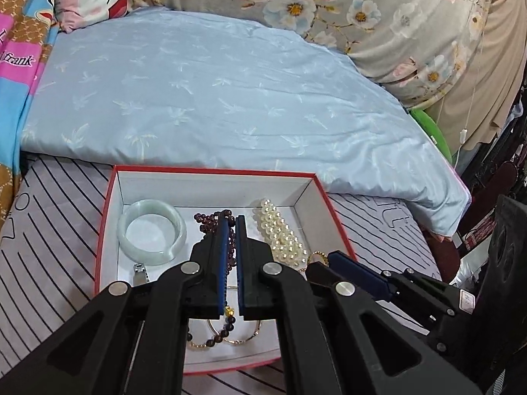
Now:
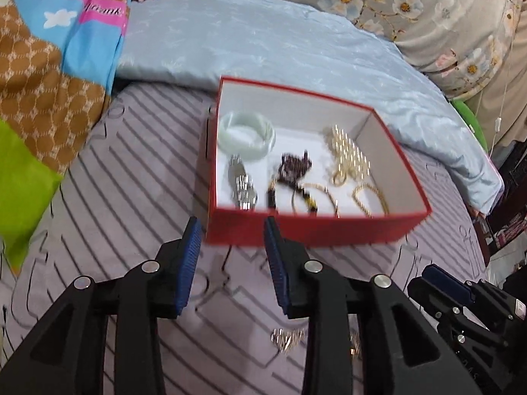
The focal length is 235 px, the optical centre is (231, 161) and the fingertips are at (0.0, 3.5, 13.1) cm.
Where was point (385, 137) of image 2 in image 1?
[326, 210]
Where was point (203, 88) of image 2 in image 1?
[109, 164]
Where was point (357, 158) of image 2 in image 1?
[290, 244]
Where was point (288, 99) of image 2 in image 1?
[202, 181]
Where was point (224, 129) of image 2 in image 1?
[124, 229]
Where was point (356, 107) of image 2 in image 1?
[291, 176]
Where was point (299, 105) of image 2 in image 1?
[217, 184]
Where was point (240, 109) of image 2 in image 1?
[143, 198]
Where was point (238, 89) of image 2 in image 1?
[138, 177]
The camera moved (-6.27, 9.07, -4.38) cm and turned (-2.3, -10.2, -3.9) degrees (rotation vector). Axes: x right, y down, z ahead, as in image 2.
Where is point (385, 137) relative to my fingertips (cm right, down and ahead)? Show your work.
In image 1: (326, 210)
Lens distortion: too large to triangulate
Depth by eye ≈ 26.7 cm
Right of the camera ≈ 20.9 cm
Down from the camera ≈ -3.2 cm
Offset = (right, down, depth) − fingertips = (20.9, -3.2, 26.7) − (0.0, 3.5, 13.1) = (20.9, -6.7, 13.6) cm
Between the fingers? no
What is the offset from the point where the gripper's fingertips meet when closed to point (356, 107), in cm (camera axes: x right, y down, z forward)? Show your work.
In image 1: (291, 176)
Lens distortion: too large to triangulate
Depth by eye ≈ 29.5 cm
Right of the camera ≈ 17.9 cm
Down from the camera ≈ -7.7 cm
Offset = (right, down, depth) − fingertips = (17.9, -7.7, 29.5) − (0.0, 3.5, 13.1) = (17.9, -11.2, 16.4) cm
Between the fingers? no
